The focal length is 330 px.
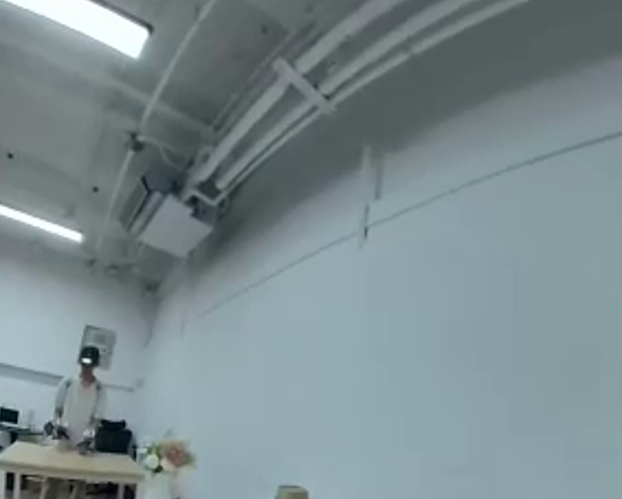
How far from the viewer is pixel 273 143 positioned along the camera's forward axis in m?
2.255

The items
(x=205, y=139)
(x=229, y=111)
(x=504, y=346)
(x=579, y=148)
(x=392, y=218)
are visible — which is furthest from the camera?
(x=205, y=139)

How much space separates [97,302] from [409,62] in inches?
200.49

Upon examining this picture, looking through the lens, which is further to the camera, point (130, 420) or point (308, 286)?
point (130, 420)

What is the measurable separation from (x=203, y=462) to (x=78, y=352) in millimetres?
3517

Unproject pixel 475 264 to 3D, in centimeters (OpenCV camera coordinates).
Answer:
(58.3, 3.1, 112.1)

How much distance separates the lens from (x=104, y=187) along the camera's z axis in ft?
12.836

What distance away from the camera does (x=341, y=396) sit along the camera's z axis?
134.4cm

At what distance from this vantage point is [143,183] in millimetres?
3055

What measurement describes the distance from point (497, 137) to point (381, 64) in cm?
67.9

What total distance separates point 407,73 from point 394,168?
85.0 centimetres

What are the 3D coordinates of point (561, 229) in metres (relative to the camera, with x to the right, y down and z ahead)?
(0.788, -0.116, 0.920)

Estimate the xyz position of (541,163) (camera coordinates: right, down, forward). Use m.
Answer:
(0.819, -0.374, 1.098)

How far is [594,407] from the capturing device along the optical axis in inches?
23.42

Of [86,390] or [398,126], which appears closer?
[398,126]

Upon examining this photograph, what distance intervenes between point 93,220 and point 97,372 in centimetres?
216.1

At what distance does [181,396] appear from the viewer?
3004 millimetres

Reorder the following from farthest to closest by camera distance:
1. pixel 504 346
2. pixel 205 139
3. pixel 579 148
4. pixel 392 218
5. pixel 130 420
pixel 130 420 → pixel 205 139 → pixel 392 218 → pixel 579 148 → pixel 504 346

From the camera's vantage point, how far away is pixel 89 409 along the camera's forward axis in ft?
9.075

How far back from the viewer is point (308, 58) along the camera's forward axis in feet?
5.628

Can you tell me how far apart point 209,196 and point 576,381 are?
276.8cm

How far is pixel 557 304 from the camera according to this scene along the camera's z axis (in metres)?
0.819

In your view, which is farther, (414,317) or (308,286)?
(308,286)
